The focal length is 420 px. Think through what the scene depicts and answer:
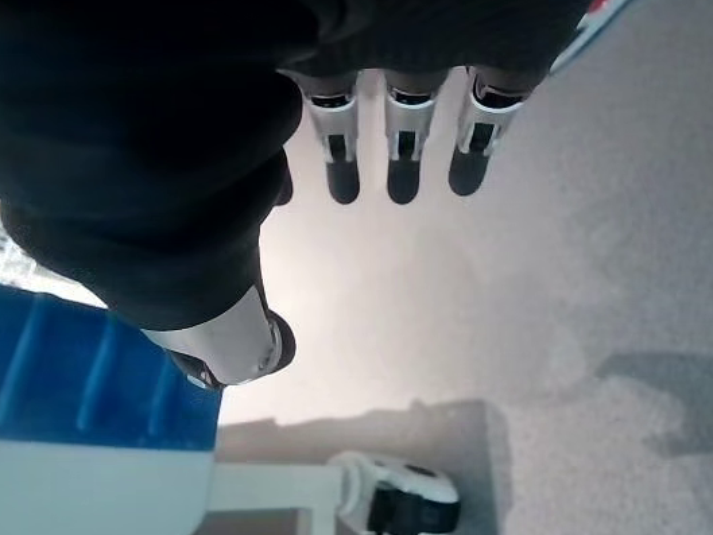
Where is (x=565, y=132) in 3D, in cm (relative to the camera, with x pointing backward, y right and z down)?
(-55.3, 26.5, -17.1)

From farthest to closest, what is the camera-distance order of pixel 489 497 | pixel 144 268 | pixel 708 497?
pixel 489 497
pixel 708 497
pixel 144 268

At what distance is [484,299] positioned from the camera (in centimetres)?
56.0

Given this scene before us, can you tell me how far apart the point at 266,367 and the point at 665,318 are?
16.86 inches

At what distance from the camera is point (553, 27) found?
74 millimetres

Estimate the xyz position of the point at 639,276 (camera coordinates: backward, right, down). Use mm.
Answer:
(-442, 292, 10)

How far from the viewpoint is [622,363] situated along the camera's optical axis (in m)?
0.43

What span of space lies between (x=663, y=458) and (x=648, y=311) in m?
0.14

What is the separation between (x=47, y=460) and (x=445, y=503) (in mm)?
421

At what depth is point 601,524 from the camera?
15.48 inches

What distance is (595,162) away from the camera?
0.51m

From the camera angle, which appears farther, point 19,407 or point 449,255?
point 449,255

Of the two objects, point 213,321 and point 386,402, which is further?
point 386,402

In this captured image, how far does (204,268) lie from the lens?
0.213ft

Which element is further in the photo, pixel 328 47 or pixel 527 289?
pixel 527 289

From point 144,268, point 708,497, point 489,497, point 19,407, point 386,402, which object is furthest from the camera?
point 386,402

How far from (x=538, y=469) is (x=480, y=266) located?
25.7cm

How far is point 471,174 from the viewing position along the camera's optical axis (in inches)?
7.19

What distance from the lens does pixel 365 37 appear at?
0.220 ft

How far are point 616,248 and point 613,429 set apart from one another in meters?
0.19

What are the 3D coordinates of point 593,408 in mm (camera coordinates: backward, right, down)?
(-430, 242, 144)

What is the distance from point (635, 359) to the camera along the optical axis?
42.0 centimetres

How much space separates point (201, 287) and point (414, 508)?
449 millimetres
